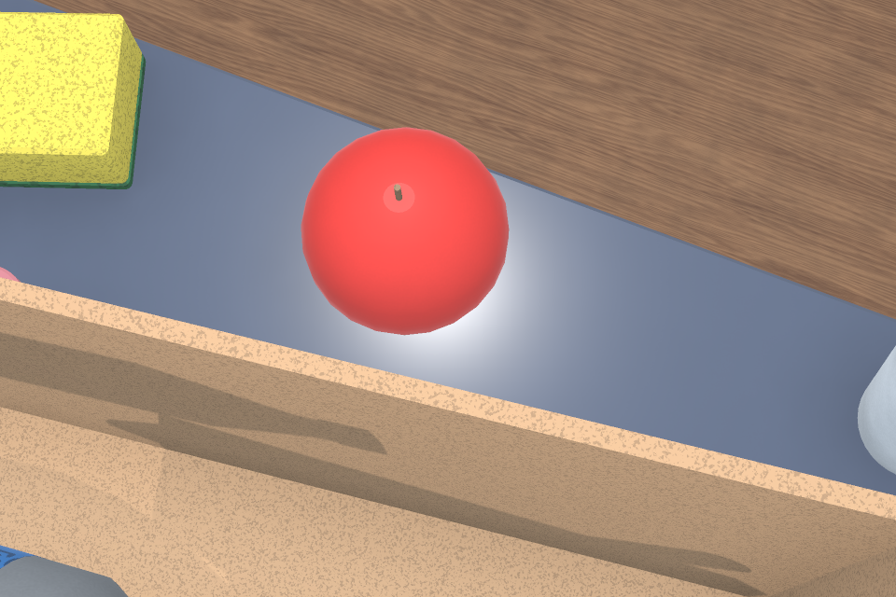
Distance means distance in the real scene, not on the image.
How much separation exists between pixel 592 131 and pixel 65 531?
1.132 metres

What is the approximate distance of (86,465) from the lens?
0.543 m

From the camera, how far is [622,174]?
1.566 m

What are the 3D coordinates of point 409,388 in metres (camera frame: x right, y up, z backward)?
(-0.009, -0.022, -0.325)

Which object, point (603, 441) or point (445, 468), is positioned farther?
point (445, 468)

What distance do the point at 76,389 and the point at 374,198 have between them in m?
0.126

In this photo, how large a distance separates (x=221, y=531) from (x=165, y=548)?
2.3cm

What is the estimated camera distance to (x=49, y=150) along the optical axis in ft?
1.780

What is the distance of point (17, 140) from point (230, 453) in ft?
0.513

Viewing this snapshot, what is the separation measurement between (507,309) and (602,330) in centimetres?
4.0

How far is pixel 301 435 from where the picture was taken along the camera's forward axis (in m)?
0.419

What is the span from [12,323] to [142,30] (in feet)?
4.411

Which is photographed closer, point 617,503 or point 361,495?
point 617,503

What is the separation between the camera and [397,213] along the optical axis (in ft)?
1.617

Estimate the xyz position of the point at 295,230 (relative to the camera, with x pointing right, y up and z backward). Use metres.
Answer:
(-0.064, 0.029, -0.572)

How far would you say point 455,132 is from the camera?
158.7cm

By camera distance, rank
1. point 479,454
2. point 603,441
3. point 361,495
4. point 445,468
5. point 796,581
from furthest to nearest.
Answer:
point 361,495 → point 796,581 → point 445,468 → point 479,454 → point 603,441

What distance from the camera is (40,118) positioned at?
0.546 meters

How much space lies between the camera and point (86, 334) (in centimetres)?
34.9

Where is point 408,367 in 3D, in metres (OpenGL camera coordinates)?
(-0.016, -0.028, -0.553)

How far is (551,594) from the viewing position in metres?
0.522

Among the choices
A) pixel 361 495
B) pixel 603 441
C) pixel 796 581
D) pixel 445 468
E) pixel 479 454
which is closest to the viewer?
pixel 603 441

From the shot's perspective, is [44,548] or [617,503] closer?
[617,503]
